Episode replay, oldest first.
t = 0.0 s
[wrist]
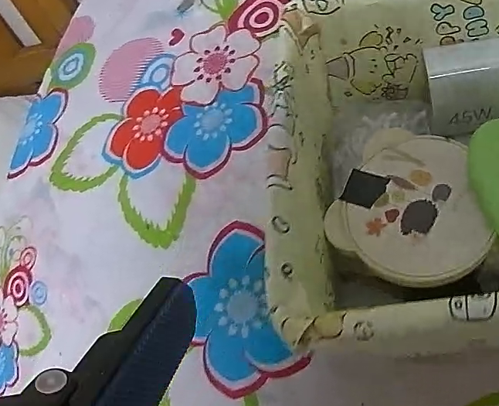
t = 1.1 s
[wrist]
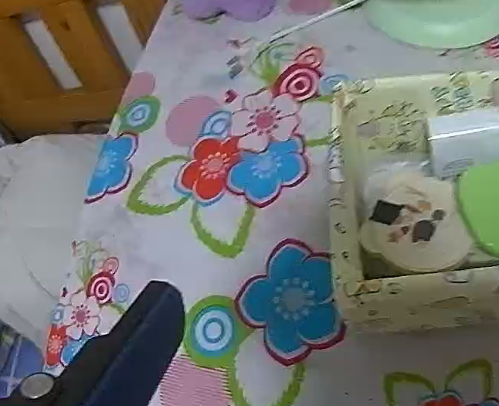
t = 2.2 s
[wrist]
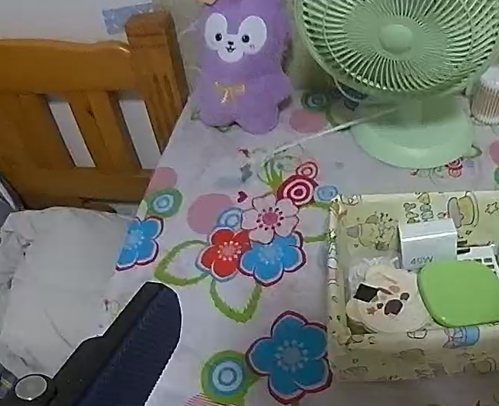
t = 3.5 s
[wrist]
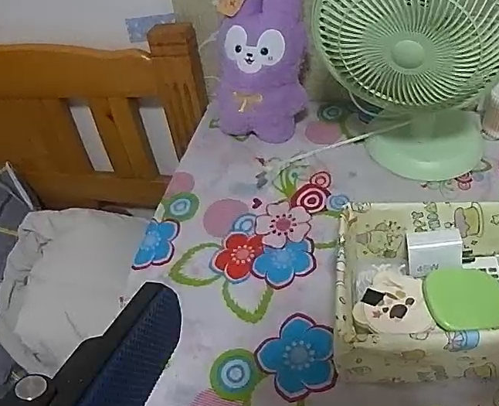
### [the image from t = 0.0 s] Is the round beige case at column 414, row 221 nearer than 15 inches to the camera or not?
Yes

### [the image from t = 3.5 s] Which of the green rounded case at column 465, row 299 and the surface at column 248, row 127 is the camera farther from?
It would be the surface at column 248, row 127.

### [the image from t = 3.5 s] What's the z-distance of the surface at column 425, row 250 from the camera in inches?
Approximately 17.7 inches.

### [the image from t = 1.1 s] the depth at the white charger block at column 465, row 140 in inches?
Roughly 12.2 inches.

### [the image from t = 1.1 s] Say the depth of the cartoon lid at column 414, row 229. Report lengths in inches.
Looks like 11.9 inches.

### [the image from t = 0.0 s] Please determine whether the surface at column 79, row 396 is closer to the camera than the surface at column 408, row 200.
Yes

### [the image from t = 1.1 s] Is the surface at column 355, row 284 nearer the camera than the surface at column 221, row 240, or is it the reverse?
The surface at column 355, row 284 is closer.

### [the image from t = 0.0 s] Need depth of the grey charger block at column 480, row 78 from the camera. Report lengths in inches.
8.0 inches from the camera.

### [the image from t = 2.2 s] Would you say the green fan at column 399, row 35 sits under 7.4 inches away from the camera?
No

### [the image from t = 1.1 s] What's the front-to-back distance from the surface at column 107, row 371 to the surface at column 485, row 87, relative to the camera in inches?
About 8.4 inches further away.

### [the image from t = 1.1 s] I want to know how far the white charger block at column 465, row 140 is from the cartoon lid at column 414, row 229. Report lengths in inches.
It comes to 3.0 inches.

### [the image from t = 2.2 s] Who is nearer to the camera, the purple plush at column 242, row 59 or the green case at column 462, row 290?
the green case

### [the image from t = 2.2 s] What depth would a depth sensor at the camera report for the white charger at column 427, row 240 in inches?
I'd say 17.1 inches.

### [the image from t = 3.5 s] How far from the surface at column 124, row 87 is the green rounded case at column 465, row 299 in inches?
The distance is about 25.3 inches.

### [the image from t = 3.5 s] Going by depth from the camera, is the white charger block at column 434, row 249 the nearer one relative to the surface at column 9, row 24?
Yes

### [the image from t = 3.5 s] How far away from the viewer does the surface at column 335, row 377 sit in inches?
Its depth is about 17.4 inches.

